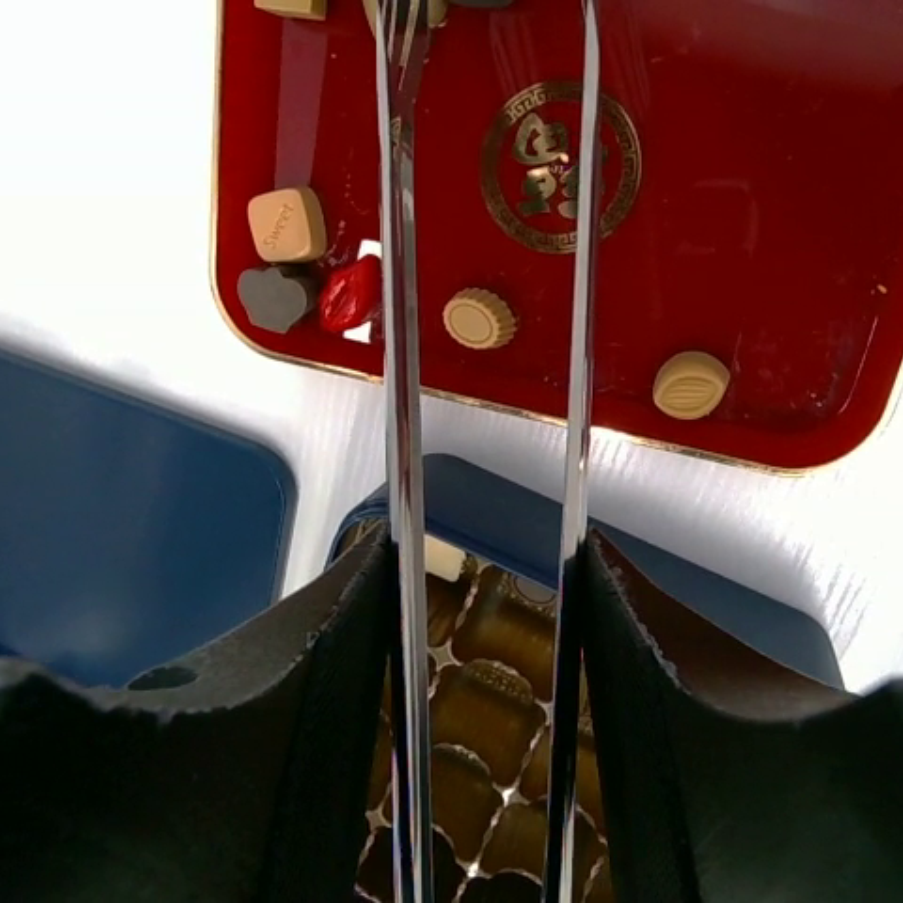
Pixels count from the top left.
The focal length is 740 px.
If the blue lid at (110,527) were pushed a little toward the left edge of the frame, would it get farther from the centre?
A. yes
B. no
A
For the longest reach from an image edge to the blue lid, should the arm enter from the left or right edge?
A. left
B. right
B
